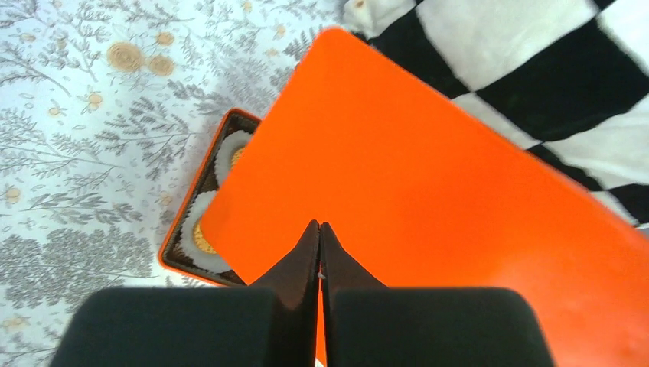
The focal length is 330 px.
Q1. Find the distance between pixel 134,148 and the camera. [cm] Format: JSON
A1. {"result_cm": 39.4}

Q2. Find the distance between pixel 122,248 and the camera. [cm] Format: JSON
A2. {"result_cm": 37.3}

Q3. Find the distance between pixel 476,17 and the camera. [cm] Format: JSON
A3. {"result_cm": 41.6}

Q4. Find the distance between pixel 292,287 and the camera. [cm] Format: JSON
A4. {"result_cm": 7.7}

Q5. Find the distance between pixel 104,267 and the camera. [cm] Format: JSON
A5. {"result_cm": 36.2}

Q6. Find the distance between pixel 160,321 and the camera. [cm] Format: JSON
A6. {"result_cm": 3.1}

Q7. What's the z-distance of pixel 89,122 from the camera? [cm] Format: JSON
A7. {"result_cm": 37.8}

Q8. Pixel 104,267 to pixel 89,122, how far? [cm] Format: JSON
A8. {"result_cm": 16.8}

